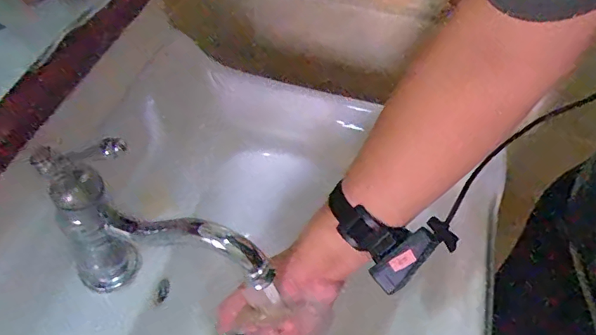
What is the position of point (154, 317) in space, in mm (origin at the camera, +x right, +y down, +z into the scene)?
(-167, 174, 583)

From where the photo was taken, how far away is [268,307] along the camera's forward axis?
1.625 feet

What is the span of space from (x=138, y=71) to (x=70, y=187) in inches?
4.77

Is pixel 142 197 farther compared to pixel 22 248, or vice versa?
pixel 142 197

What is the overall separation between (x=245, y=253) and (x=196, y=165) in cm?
19.0

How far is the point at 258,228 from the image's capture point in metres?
0.687

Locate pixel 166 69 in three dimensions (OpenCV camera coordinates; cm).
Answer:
(-13.1, -9.7, 49.7)

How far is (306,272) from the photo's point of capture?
1.644 feet

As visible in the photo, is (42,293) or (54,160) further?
(42,293)

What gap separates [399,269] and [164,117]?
0.949 ft

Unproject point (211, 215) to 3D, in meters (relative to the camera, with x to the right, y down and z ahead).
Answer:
(-0.110, 0.062, 0.641)

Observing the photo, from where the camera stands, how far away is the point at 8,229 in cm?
47.4

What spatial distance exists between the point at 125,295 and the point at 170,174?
14.5 centimetres

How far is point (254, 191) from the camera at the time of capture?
66.7 cm

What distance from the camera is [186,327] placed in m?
0.601

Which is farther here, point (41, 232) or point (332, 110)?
point (332, 110)

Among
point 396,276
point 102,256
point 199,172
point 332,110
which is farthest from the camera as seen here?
point 332,110

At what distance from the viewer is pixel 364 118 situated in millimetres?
708

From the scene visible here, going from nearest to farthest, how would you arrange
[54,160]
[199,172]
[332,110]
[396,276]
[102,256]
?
[54,160]
[396,276]
[102,256]
[199,172]
[332,110]

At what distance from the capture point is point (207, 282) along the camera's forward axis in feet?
2.004

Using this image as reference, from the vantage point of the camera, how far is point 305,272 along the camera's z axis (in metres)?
0.501

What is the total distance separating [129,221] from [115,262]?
0.360 ft

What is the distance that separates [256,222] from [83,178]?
0.285 meters
